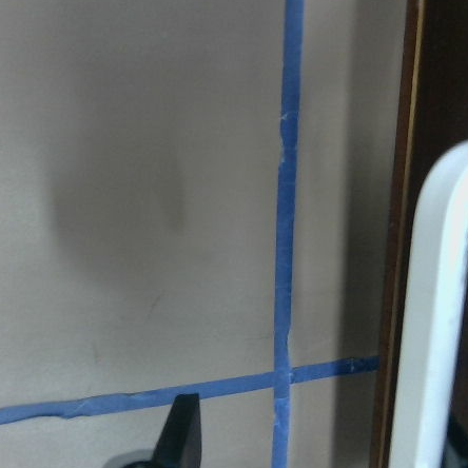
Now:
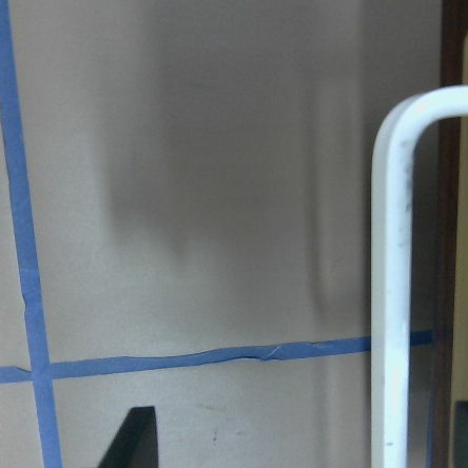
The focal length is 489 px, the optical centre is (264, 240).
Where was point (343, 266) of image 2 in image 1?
[166, 304]
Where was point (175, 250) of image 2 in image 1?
out of view
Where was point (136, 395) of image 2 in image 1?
out of view
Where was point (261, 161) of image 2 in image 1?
[57, 179]
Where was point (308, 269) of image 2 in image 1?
[122, 309]
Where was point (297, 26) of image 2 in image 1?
[101, 15]
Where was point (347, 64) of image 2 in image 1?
[167, 66]
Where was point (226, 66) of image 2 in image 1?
[4, 58]
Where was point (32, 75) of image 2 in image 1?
out of view
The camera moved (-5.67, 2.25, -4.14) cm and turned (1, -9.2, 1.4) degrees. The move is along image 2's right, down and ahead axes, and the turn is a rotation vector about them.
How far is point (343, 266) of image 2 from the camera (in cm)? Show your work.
Same point in image 1: (166, 304)
Lens distortion: small
With the camera's turn undone = (166, 304) rotated by (-1, 9.2, -1.4) degrees = (247, 313)
Shift in x = 247 − 343 = -96 px
Pixels from centre = 247 − 264 = -17 px
Depth = (focal length × move right − pixels from centre × move ahead) / shift = (489 × (-5.67) − (-17) × (-4.14)) / (-96) = (-2772.63 − 70.38) / (-96) = -2843.01 / (-96) = 29.6 cm
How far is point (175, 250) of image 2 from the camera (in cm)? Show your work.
Same point in image 1: out of view, so can't triangulate
Estimated depth ≈ 27.8 cm
